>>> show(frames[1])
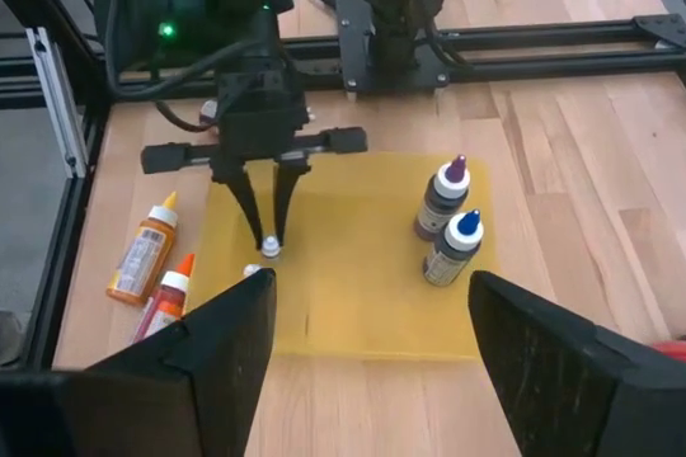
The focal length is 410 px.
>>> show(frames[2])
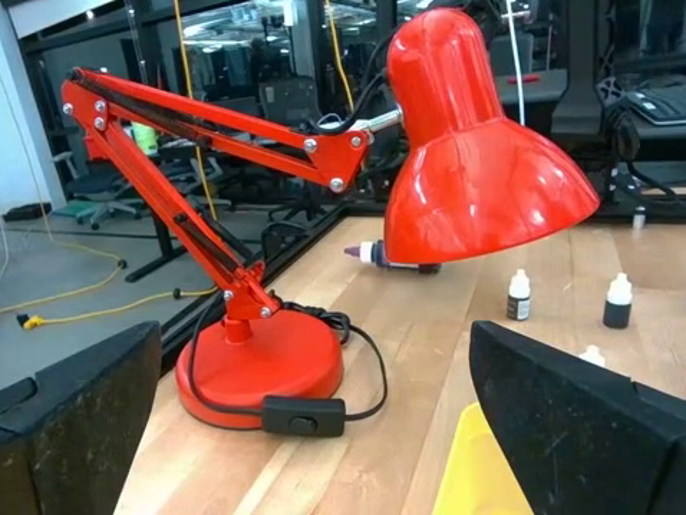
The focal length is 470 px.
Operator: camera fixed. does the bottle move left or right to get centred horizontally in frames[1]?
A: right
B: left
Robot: A: right
